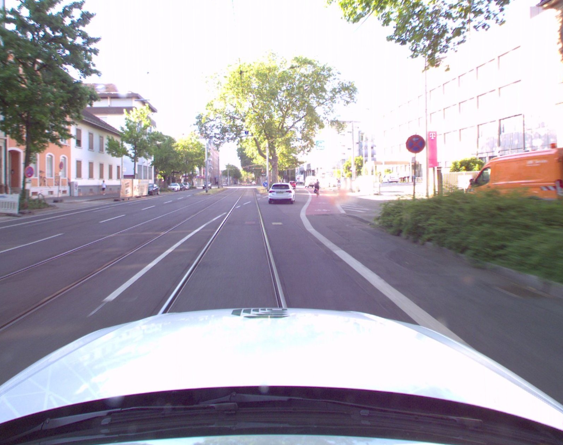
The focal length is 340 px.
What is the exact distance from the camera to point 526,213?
6970mm

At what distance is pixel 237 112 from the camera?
4783 cm

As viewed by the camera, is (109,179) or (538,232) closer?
(538,232)

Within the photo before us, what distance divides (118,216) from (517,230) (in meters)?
15.2

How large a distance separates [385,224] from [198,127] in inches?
1707

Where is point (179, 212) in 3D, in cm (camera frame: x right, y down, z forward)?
(-531, -53, 1719)

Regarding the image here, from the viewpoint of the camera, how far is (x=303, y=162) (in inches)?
2469

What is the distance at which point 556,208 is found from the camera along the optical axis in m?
7.15

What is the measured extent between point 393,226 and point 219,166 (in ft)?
194

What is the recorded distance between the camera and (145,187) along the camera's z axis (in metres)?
37.8

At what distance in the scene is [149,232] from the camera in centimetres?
1040

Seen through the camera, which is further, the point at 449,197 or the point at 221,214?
the point at 221,214

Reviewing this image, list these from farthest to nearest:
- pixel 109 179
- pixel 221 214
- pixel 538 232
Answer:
pixel 109 179
pixel 221 214
pixel 538 232

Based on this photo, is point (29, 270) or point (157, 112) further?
point (157, 112)

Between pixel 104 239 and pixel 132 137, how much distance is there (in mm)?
31373

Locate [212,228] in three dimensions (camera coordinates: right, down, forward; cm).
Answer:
(-237, 16, 1135)

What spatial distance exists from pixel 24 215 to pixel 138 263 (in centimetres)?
1449

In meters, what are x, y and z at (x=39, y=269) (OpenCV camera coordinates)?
(-4.37, 0.83, 5.96)

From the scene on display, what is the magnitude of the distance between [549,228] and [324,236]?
479 cm

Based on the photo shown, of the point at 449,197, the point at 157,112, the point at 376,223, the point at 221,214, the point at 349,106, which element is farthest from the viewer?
the point at 157,112

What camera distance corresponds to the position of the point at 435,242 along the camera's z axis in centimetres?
818

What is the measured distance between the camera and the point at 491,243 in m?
6.53

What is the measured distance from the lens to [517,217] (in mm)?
6840
